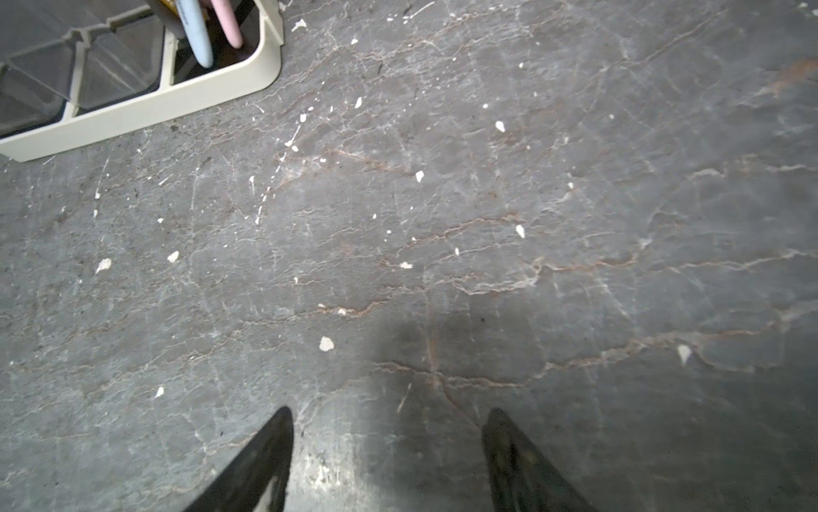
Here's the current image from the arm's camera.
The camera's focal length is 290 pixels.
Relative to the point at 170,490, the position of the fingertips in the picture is higher.
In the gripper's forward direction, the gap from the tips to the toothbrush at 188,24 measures 5.6 inches.
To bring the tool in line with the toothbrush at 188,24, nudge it left.
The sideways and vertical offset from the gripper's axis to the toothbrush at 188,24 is 4.8 inches to the left and 5.0 inches up.
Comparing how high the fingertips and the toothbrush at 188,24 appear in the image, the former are lower.
